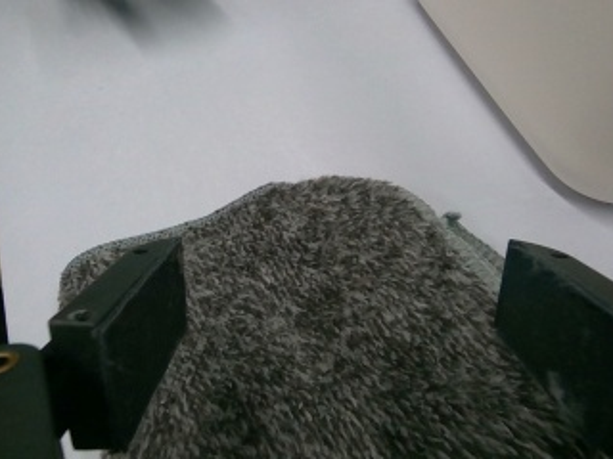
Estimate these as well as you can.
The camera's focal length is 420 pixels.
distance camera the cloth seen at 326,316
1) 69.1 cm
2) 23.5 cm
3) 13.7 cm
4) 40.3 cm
3
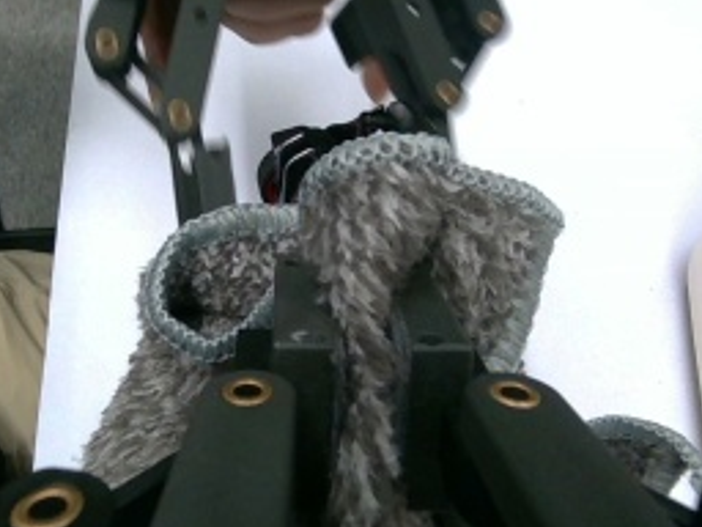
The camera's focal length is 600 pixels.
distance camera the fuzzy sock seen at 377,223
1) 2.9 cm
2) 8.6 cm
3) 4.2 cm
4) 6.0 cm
2
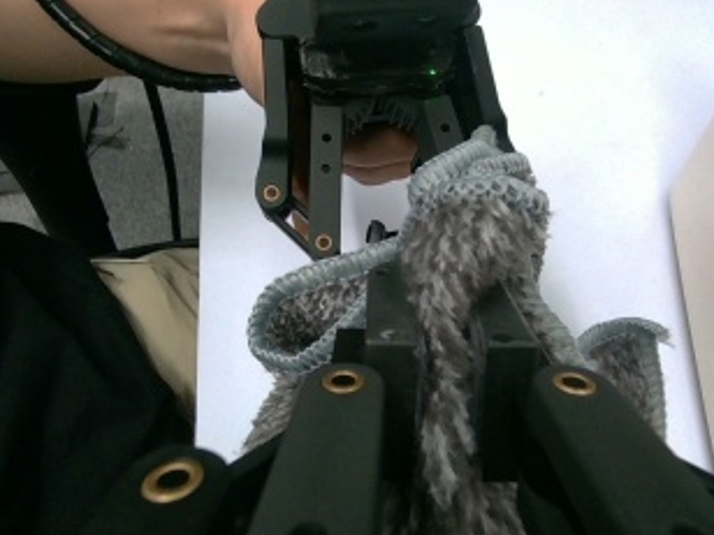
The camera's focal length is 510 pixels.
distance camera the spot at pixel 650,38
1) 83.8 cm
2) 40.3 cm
2
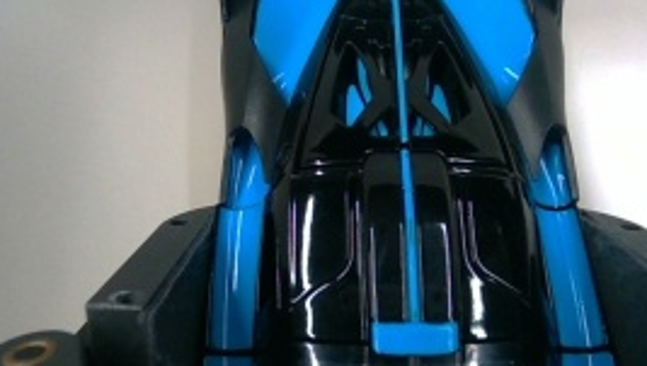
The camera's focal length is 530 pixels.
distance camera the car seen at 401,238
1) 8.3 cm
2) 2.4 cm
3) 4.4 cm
1
